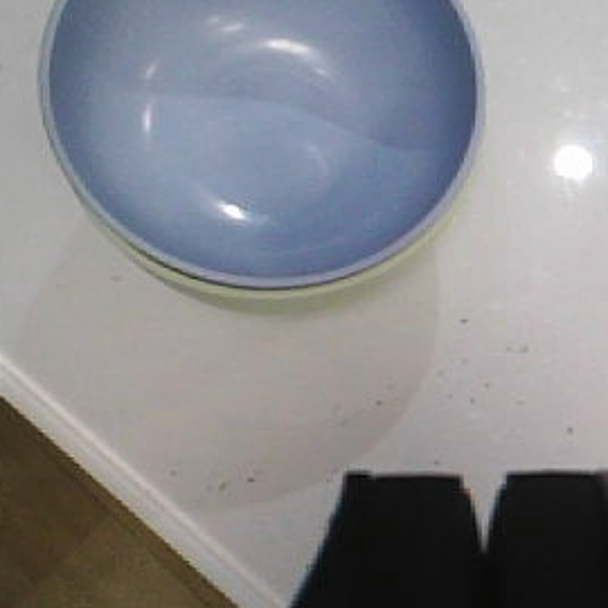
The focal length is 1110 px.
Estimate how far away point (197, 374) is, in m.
0.38
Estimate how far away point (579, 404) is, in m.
0.38
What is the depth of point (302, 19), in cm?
39.6
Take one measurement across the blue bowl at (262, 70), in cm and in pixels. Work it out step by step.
Physical span ≈ 13.3 cm
Opposite edges: (41, 88), (478, 88)
Span in pixels = 478 - 41 = 437 px
